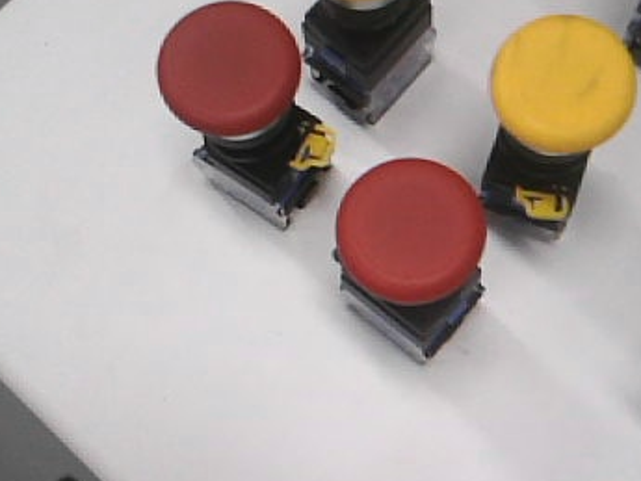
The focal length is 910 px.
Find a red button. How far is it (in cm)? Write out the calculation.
Location: (409, 218)
Opposite edges: (337, 231), (485, 231)
Apparent size = 485 − 337 = 148 px
Real size ≈ 3.8 cm
Depth = focal length × real size ÷ apparent size = 910 × 3.8 ÷ 148 = 23.4 cm
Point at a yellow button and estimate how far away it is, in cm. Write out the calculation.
Location: (562, 82)
Opposite edges: (491, 84), (636, 84)
Apparent size = 636 − 491 = 145 px
Real size ≈ 3.7 cm
Depth = focal length × real size ÷ apparent size = 910 × 3.7 ÷ 145 = 23.2 cm
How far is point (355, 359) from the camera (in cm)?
29.9
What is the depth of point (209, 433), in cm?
29.4
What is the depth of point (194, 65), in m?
0.243
